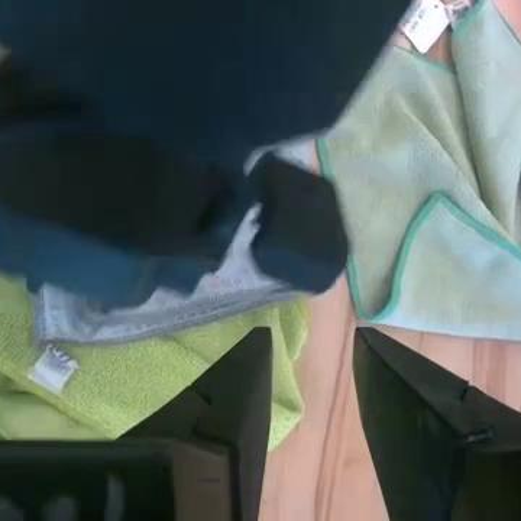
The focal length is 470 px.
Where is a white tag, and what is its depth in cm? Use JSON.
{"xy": [55, 366], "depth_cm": 26.5}
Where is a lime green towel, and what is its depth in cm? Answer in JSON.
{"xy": [132, 375], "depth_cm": 28.3}
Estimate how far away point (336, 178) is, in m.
0.35
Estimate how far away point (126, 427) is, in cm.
27.3
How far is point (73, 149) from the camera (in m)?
0.10
